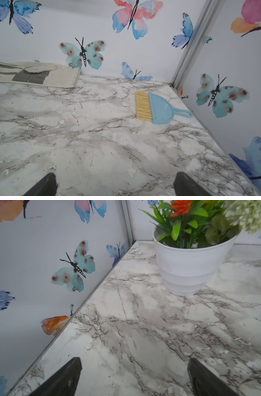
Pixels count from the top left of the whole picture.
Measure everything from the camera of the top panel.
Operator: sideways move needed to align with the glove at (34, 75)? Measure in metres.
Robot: My estimate is 0.244 m to the left.
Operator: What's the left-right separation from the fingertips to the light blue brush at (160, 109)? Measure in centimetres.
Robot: About 13.0 cm to the right.
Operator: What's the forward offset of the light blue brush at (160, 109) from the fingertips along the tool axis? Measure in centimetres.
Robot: The light blue brush at (160, 109) is 24.7 cm ahead.
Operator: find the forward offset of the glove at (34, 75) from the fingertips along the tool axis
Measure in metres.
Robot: The glove at (34, 75): 0.322 m.
